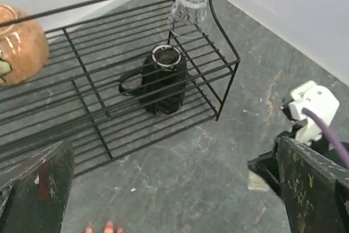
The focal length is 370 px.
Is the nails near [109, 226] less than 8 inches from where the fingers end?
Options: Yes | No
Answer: No
